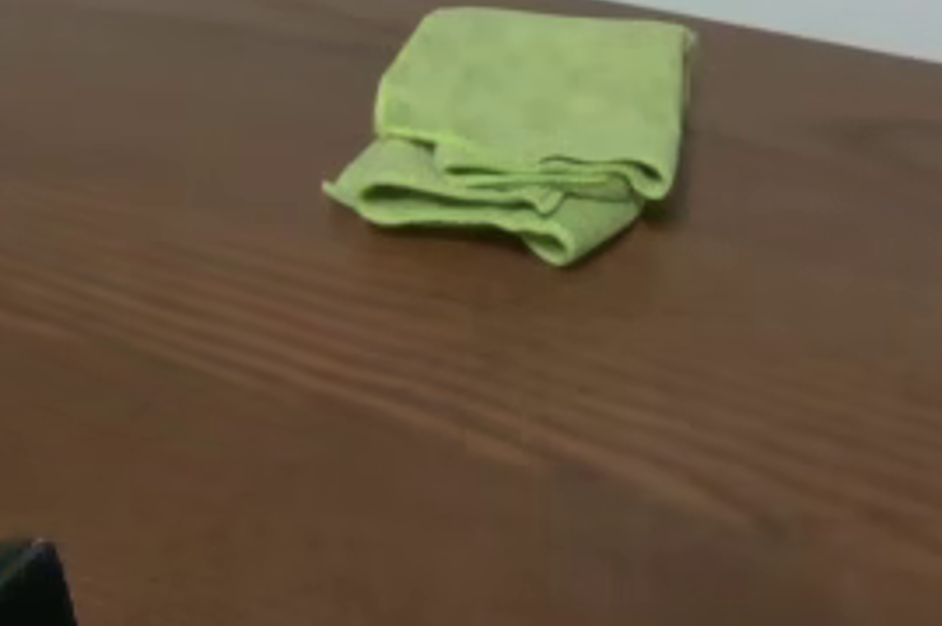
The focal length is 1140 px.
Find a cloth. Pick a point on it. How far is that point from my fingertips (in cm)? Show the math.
Where the fingertips would meet: pixel (572, 604), depth ≈ 9.5 cm
Cloth: pixel (527, 134), depth ≈ 44.2 cm
Forward = object depth - fingertip depth = 44.2 - 9.5 = 34.7 cm
Right of the fingertips ≈ -2.1 cm
Down from the fingertips ≈ -6.0 cm
Distance = sqrt(forward^2 + right^2 + down^2) = sqrt(34.7^2 + (-2.1)^2 + (-6.0)^2) = 35.3 cm
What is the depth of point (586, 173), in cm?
42.5
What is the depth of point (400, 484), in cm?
33.0
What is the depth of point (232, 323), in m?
0.385
